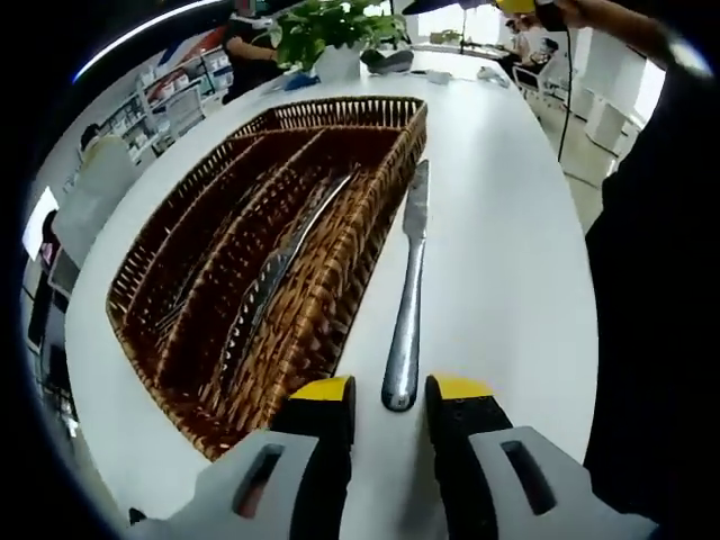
1. How much farther away does the spot at x=465, y=177 sit than the spot at x=500, y=303? Give it in cm.
The spot at x=465, y=177 is 6.9 centimetres farther back.
2. Measure the straight-line distance from the knife located at x=287, y=253 to the spot at x=557, y=132. Give it in cm.
Estimated: 318.7 centimetres.
3. Guess how far the knife located at x=287, y=253 is from the lens. Give it in cm.
The depth is 16.8 centimetres.
4. Can you tell how far the spot at x=519, y=314 is from the camera? Give it in cm.
Approximately 13.7 centimetres.
5. Say the depth of the spot at x=415, y=415. Give it in cm.
The spot at x=415, y=415 sits about 11.2 centimetres away.
6. How far off is the spot at x=465, y=177 from the spot at x=519, y=314? Give it in cm.
My estimate is 14.4 centimetres.
